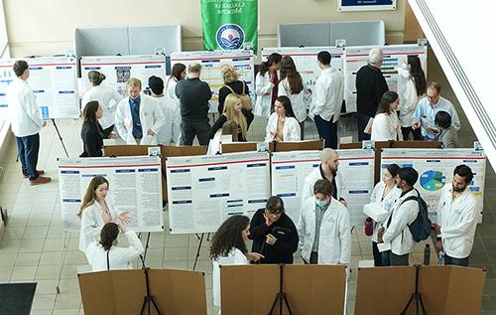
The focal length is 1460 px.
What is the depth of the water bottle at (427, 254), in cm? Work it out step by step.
Edges: (427, 243), (426, 265)
True size ≈ 22.9 cm
Size in pixels = sqrt((427 - 426)^2 + (265 - 243)^2) = 22 px
Distance from the camera = focal length * true size / size in pixels = 1460 * 22.9 / 22 = 1519.7 cm
